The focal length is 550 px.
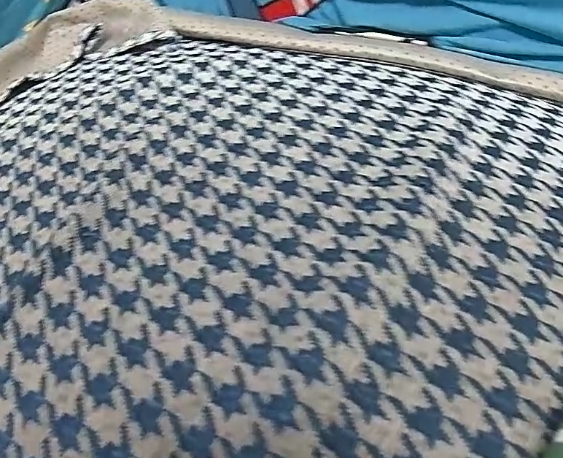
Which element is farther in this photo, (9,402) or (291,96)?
(291,96)

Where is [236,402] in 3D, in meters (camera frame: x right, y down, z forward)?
(-0.018, 0.062, 0.192)

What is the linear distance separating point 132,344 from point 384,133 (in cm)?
20.9

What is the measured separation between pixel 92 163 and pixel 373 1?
0.29 m

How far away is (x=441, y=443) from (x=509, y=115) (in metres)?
0.27

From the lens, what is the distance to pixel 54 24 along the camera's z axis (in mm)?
530

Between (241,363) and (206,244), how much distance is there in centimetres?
8.0

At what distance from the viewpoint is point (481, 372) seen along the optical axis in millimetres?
195

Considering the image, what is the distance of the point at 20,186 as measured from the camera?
0.33 metres

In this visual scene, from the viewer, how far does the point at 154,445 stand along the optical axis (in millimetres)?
180

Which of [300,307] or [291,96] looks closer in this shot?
[300,307]

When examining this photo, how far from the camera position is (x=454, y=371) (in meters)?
0.20

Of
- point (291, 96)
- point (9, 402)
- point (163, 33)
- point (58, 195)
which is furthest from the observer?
point (163, 33)

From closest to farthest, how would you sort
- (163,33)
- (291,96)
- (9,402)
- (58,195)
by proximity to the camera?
(9,402), (58,195), (291,96), (163,33)

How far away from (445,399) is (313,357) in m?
0.05

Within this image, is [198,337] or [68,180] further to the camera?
[68,180]

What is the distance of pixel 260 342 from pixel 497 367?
95mm

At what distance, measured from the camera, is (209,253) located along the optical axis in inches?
10.43

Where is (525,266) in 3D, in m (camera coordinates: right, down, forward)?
(0.116, 0.016, 0.242)

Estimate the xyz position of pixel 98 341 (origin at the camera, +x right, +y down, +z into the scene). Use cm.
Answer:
(-7.9, 4.4, 22.1)

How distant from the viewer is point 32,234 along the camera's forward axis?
28.5cm

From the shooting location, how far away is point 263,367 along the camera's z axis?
20.2 cm

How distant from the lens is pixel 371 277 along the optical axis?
23.2 centimetres
